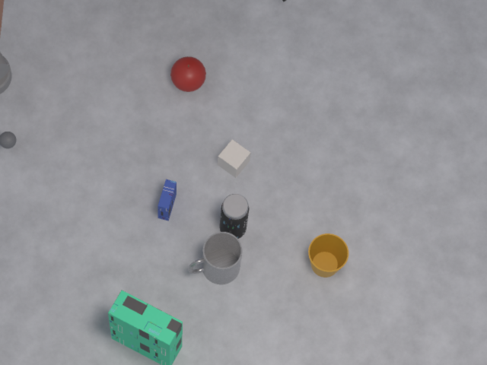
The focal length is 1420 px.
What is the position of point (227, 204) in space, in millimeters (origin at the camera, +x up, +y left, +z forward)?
(-47, 36, 3101)

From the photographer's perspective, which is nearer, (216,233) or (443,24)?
(216,233)

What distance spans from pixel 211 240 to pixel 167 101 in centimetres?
39.9

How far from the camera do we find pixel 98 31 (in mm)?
3406

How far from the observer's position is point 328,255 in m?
3.217

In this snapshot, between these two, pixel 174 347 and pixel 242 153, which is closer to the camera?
pixel 174 347

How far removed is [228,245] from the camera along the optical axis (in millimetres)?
3176

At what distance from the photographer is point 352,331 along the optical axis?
315.6 centimetres

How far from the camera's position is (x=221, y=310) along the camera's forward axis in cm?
316.0

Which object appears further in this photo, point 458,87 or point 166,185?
point 458,87

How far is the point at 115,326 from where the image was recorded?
3.011 m

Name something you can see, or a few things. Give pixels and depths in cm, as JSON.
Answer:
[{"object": "cube", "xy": [233, 158], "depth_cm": 324.0}, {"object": "ball", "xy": [7, 140], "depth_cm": 324.8}]

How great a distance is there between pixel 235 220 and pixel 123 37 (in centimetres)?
58.8

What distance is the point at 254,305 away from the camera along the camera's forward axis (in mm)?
3168

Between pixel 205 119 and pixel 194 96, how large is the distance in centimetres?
6.7

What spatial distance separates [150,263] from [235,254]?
193 millimetres

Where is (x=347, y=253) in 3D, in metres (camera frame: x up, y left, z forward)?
(-0.157, -0.230, 3.140)

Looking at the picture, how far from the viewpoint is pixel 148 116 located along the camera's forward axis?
332.8 centimetres
